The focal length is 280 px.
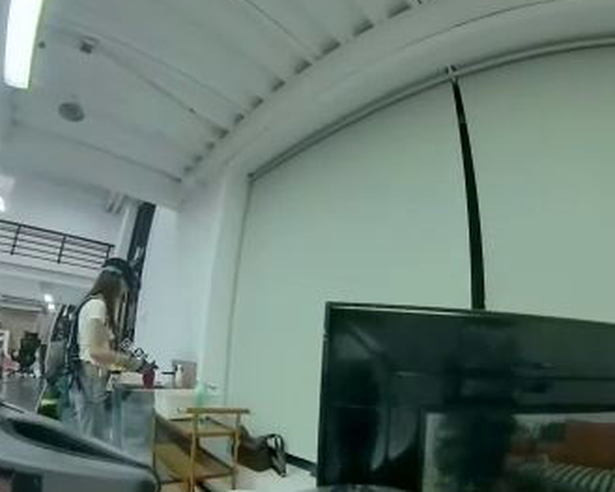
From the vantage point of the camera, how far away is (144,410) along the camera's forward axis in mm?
1478

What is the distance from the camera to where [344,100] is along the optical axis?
1764 mm

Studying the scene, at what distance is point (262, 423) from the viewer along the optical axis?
1538 millimetres

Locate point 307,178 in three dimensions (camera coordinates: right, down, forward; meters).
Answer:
(-0.005, -0.442, 1.936)

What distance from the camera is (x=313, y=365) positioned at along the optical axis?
138.8cm

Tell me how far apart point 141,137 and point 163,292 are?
146.9 cm

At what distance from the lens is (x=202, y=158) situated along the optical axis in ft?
8.969

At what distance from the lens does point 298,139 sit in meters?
2.111

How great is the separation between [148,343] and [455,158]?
329.5cm

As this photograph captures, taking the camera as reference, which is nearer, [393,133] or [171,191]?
[393,133]

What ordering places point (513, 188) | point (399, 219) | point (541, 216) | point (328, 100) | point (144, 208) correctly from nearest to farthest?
point (541, 216) → point (513, 188) → point (399, 219) → point (328, 100) → point (144, 208)

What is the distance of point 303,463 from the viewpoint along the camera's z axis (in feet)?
4.132

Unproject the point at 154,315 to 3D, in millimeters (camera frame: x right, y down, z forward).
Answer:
(-1694, 659, 2937)

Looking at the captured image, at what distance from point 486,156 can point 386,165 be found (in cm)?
51.2

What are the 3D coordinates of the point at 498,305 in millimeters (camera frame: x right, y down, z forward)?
(700, 184, 883)

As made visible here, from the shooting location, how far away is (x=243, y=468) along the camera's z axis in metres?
1.302

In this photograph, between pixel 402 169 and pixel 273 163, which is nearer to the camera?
pixel 402 169

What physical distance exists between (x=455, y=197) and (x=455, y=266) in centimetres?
31.8

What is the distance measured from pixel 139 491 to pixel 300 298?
1533 millimetres

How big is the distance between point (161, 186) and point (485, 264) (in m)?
3.072

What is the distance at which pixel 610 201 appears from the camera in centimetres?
70.8

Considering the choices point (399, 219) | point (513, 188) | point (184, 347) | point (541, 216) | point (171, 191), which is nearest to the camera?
point (541, 216)

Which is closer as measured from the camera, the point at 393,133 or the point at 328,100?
the point at 393,133
